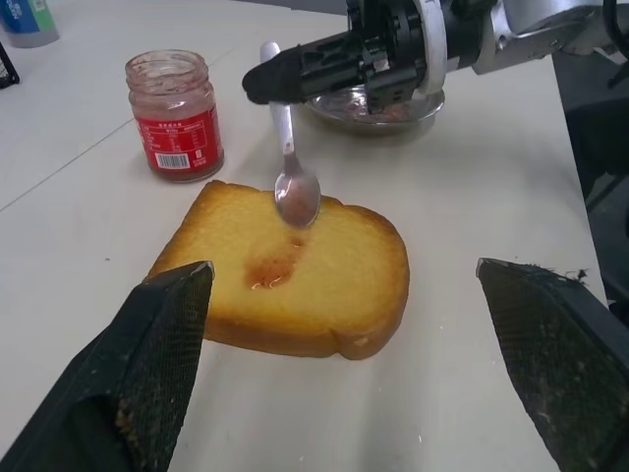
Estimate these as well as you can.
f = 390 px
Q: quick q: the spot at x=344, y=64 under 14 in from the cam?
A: Yes
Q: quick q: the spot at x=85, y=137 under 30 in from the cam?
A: Yes
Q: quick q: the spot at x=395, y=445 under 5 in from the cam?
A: No
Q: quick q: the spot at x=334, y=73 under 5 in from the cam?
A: No
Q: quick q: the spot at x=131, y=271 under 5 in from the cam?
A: No
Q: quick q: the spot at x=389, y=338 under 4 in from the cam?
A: No
